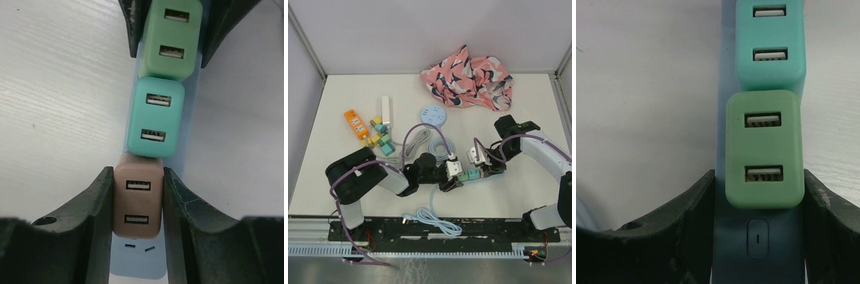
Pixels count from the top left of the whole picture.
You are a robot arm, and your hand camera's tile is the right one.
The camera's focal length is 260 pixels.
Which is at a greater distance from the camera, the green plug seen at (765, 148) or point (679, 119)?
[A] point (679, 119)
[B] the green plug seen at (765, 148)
A
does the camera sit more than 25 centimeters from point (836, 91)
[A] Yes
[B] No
B
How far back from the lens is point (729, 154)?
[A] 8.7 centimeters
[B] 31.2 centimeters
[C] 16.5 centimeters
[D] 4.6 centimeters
A
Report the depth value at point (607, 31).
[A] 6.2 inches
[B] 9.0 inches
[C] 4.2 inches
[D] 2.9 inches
B
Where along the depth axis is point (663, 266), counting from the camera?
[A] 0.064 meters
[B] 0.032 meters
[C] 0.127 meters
A
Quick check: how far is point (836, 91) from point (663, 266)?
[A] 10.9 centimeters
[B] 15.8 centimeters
B
